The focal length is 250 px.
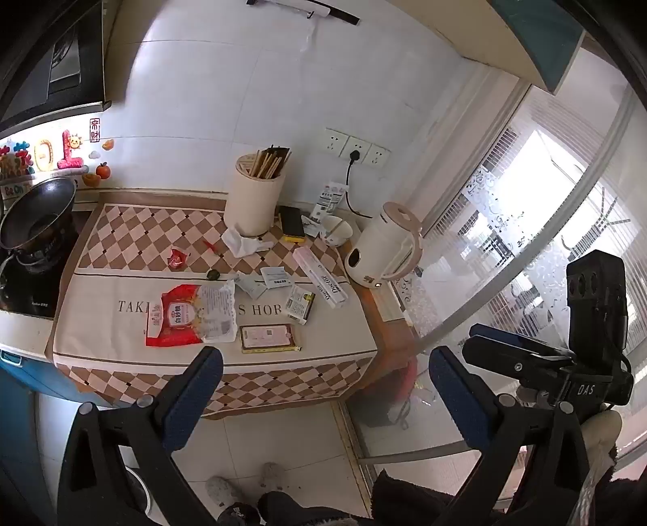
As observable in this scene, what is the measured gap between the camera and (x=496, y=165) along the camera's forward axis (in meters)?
0.57

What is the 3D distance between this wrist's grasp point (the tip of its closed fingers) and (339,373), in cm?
58.6

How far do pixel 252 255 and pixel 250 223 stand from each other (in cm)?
10.0

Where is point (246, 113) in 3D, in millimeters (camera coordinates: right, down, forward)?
(-218, -462, 580)

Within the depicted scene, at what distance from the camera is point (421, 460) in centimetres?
77.8

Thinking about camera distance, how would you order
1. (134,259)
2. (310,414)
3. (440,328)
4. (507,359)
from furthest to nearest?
(310,414) > (440,328) > (134,259) > (507,359)

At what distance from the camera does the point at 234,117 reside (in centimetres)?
58.2

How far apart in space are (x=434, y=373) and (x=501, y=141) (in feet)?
2.66

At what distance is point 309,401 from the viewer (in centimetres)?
76.5

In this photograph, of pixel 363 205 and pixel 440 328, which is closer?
pixel 440 328

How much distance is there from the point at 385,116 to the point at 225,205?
60.7cm

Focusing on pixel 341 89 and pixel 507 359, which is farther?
pixel 341 89

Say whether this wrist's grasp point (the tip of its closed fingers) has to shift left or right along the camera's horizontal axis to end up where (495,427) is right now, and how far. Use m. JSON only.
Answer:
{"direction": "right", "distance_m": 0.062}

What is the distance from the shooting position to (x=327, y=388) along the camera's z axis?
71.1cm

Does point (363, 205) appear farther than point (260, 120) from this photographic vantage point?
Yes

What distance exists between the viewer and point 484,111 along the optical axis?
1.775ft

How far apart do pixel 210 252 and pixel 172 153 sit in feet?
1.15

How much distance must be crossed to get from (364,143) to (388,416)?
3.808 ft

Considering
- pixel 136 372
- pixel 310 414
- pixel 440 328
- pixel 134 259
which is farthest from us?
pixel 310 414

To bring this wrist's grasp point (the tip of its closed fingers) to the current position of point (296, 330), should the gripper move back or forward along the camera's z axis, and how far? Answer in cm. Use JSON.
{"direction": "forward", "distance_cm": 46.9}

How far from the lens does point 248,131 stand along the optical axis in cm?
63.0

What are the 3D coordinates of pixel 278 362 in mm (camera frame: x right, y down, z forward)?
(-101, 204, 530)

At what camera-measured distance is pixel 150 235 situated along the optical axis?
59.9 cm

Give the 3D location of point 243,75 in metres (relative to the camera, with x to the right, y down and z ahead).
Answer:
(-0.214, -0.536, 0.484)

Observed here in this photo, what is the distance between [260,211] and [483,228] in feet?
2.27

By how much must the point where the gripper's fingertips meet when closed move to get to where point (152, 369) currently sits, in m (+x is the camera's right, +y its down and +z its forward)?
(-0.362, 0.172, 0.273)

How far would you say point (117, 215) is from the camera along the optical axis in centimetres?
58.1
